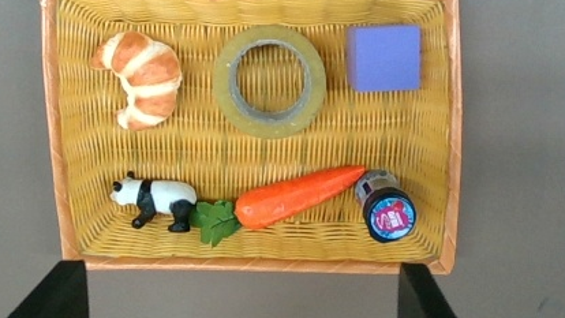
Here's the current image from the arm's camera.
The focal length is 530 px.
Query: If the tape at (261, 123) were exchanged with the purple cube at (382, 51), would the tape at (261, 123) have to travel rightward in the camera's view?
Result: yes
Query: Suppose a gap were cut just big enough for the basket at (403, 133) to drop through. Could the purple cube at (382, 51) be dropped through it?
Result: yes
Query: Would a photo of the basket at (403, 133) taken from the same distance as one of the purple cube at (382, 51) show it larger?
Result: yes
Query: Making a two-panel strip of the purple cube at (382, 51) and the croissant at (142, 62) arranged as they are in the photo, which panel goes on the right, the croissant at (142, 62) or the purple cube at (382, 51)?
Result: the purple cube
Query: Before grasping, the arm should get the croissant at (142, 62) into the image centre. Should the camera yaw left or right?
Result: left
